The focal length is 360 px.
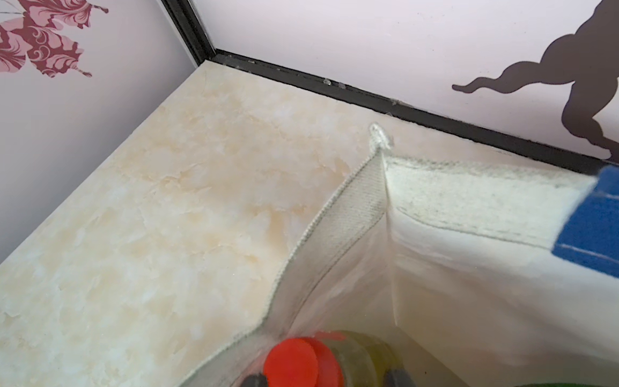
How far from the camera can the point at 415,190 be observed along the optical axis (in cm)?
14.0

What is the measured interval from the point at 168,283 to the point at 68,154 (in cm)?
30.1

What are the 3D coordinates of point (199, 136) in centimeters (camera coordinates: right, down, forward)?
(-15.8, -7.8, 53.1)

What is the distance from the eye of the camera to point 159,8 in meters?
0.594

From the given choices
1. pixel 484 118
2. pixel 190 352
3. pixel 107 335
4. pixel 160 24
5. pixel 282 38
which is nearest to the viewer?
pixel 190 352

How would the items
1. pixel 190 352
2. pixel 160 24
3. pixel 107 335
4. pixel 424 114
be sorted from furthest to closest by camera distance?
pixel 160 24, pixel 424 114, pixel 107 335, pixel 190 352

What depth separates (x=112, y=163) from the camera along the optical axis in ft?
1.793

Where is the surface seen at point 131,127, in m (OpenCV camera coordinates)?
(-0.299, -0.105, 0.624)

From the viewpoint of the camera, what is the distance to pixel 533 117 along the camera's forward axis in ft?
1.278

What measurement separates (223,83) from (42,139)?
0.266m

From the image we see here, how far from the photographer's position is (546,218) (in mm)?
122

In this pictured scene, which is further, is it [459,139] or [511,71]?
[459,139]

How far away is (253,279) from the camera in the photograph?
385 mm

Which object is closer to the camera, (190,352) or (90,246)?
(190,352)

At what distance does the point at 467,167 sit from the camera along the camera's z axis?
125mm

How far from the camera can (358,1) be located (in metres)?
0.423

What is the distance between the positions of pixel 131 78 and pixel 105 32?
7.1cm

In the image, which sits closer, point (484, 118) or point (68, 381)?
point (68, 381)

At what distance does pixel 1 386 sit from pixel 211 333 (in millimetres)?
234

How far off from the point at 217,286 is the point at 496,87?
37.0 cm

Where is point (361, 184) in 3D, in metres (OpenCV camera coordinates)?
(0.022, -0.004, 0.151)

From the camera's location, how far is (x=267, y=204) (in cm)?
43.2

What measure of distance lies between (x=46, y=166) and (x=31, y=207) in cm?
6.1
